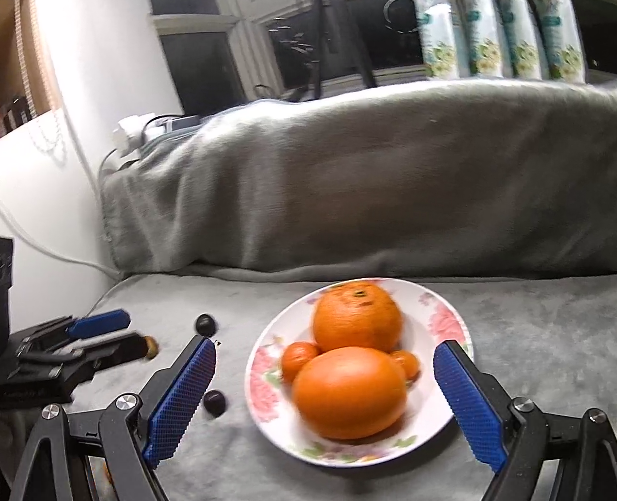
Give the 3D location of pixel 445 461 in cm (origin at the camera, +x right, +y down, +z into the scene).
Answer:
(8.9, 14.0, 14.6)

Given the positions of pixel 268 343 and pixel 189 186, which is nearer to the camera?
pixel 268 343

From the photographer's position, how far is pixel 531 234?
230 millimetres

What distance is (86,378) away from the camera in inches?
5.08

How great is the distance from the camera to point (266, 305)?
34.6 centimetres

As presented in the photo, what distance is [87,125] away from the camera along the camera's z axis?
1.462 ft

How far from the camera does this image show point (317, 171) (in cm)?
28.2

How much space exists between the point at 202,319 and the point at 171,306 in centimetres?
10.7

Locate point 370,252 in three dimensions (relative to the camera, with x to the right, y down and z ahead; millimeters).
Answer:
(69, 2, 328)

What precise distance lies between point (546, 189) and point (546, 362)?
15.1 centimetres

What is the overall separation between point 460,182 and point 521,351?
0.16 metres

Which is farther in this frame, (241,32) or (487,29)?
(241,32)

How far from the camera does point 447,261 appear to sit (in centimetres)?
28.9

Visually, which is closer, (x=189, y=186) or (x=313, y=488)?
(x=313, y=488)

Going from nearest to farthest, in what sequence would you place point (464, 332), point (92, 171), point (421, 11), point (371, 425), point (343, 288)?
point (371, 425) < point (464, 332) < point (343, 288) < point (421, 11) < point (92, 171)

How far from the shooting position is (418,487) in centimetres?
13.7

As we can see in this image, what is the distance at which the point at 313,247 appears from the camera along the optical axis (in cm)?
34.6

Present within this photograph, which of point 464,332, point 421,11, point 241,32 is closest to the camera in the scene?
point 464,332

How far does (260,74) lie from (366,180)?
0.94 meters

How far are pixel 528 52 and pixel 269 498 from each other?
55.3 cm

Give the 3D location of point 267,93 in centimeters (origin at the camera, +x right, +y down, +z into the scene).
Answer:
(-15.9, -59.3, 101.3)

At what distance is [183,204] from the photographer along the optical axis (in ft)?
1.21

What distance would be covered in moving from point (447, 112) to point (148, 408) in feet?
0.88
